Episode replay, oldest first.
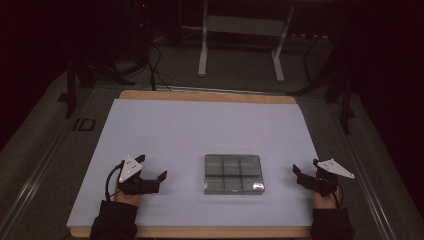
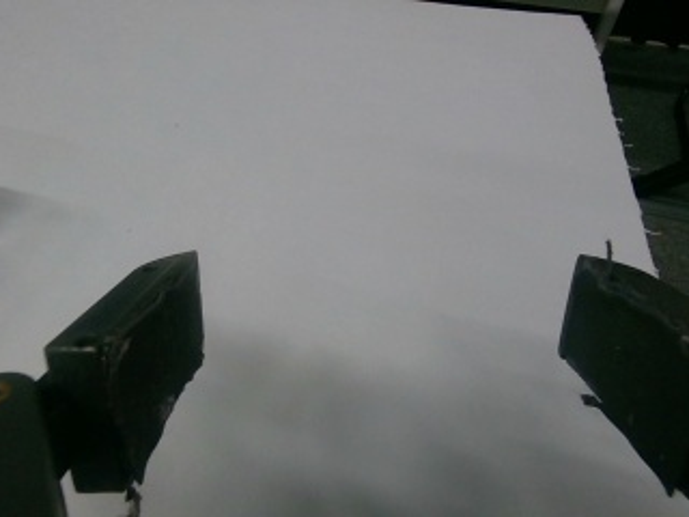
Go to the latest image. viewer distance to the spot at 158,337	0.076 metres
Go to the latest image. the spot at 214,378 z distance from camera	0.135 metres
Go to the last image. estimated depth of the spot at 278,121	0.230 metres
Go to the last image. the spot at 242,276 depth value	0.161 metres
